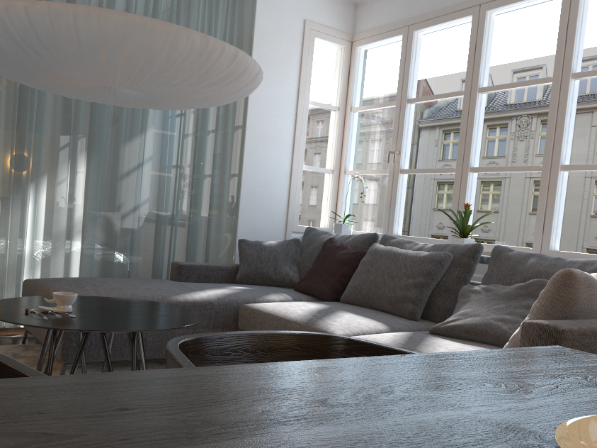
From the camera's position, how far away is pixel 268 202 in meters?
5.07

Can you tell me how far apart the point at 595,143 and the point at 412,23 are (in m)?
59.1

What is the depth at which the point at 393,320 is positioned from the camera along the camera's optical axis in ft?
10.7

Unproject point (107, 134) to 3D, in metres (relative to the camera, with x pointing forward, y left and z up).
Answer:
(4.34, 1.29, 0.60)

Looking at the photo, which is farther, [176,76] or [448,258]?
[448,258]

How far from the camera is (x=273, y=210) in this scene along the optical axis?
5100 millimetres

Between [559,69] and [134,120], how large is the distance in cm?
278

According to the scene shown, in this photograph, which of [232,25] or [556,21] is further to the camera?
[556,21]

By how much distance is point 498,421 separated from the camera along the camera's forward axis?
0.75 metres

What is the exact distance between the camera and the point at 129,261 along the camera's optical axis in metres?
4.46

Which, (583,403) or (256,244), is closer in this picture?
(583,403)

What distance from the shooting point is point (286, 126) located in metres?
5.13

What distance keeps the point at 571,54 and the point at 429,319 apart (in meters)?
1.76

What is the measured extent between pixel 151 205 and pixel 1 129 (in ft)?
3.49

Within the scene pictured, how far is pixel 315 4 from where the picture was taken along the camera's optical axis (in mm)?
5227

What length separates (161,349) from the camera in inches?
134

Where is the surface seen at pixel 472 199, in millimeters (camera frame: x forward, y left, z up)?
(37151, -10355, 1438)

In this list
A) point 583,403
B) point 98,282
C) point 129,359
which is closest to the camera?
point 583,403

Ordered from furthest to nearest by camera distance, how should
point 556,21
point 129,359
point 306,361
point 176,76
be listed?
point 556,21 > point 129,359 > point 176,76 > point 306,361

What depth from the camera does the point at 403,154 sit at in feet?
74.4

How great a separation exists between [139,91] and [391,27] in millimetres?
2650

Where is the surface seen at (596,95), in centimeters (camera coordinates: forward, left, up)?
(5755, -2726, 1171)

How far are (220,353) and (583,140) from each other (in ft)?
208
